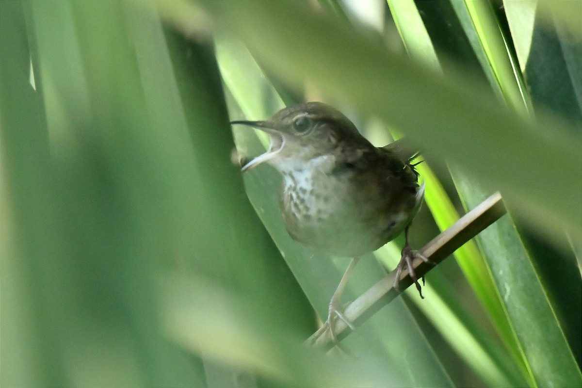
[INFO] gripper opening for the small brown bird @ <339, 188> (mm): 39
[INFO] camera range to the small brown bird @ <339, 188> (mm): 240
